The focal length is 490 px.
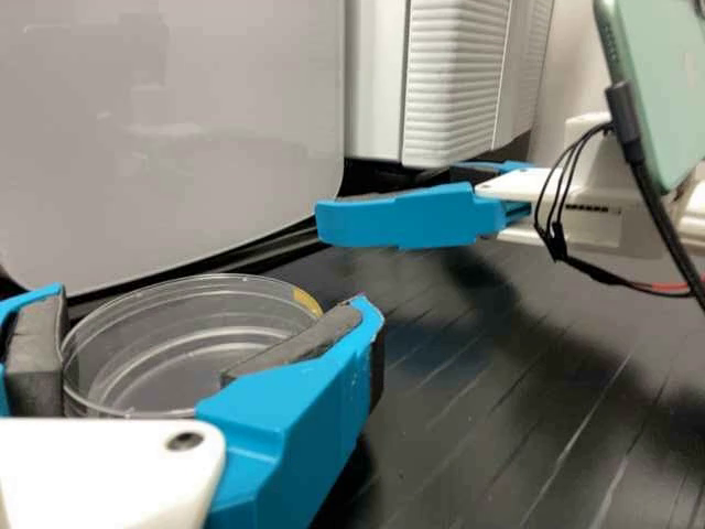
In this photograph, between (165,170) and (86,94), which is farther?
(165,170)

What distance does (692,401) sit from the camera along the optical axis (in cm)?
19.9

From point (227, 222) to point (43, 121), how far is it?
123mm

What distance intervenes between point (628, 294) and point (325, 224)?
0.18 m

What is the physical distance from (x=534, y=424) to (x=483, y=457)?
0.03 metres

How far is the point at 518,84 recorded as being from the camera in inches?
20.93

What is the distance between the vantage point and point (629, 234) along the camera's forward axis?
0.740 ft

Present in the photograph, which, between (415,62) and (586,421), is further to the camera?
(415,62)

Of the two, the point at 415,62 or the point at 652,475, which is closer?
the point at 652,475

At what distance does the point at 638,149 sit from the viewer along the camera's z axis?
151 millimetres

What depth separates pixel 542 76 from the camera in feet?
2.03

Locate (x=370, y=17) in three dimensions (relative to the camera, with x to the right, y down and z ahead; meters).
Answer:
(0.017, -0.189, 0.386)

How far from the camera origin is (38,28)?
217 mm

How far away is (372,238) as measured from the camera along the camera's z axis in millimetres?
283

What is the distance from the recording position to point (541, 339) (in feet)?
0.80

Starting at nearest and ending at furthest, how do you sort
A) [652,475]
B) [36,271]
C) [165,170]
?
[652,475]
[36,271]
[165,170]

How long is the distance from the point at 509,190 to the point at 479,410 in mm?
123

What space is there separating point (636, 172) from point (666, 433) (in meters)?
0.10

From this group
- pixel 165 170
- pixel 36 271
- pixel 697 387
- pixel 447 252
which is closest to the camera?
pixel 697 387

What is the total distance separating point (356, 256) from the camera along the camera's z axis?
13.52 inches

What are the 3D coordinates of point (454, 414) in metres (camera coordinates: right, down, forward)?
(0.041, 0.059, 0.191)

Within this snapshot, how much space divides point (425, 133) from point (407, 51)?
6.5 centimetres

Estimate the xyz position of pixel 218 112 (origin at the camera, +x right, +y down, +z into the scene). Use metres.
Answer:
(-0.079, -0.090, 0.302)
